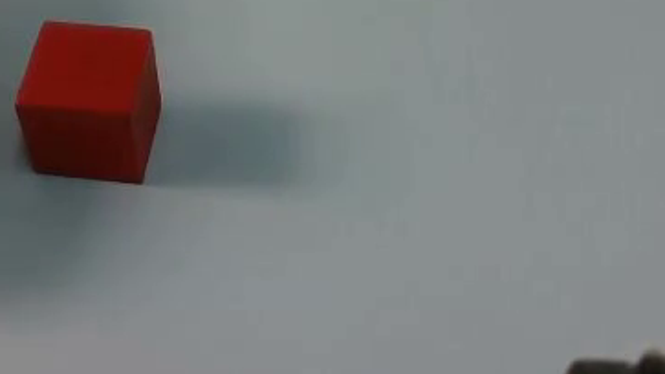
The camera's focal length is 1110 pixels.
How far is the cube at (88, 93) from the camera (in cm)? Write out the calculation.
Real span ≈ 6.5 cm
Edges: (80, 176), (96, 25)
Apparent span = √((96 - 80)² + (176 - 25)²) = 152 px
Depth = focal length × real span / apparent span = 1110 × 6.5 / 152 = 47.5 cm
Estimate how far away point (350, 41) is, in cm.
53.4
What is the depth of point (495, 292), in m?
0.436
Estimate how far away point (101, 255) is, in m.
0.460
